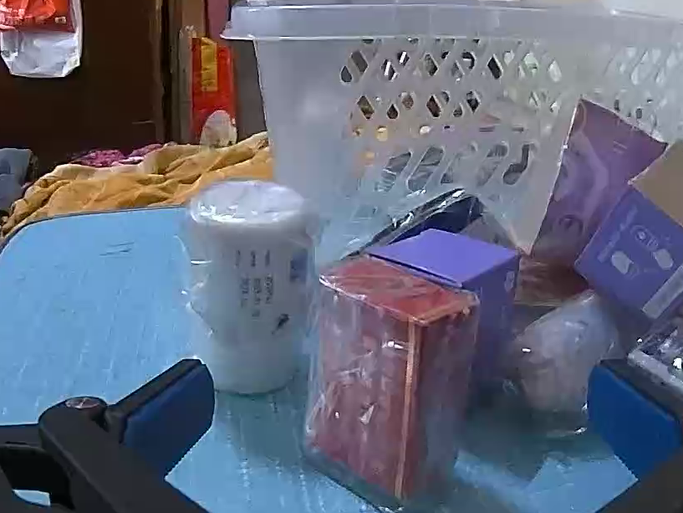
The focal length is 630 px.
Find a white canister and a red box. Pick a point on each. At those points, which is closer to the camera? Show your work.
White canister: pixel (250, 284), depth ≈ 18.9 cm
Red box: pixel (388, 375), depth ≈ 15.3 cm
Depths: 15.3 < 18.9
Answer: red box
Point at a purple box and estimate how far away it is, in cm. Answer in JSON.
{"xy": [458, 275], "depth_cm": 16.7}
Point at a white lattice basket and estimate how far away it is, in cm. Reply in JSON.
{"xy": [483, 74], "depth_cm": 27.3}
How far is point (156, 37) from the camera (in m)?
2.275
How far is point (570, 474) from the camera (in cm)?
18.5
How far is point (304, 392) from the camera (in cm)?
21.6
